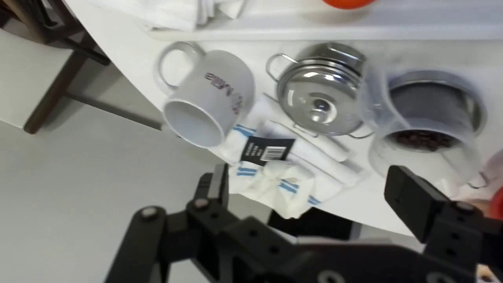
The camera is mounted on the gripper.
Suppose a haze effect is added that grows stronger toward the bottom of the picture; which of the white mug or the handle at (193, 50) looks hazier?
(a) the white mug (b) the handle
a
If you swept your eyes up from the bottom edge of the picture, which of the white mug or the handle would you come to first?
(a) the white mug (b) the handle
a
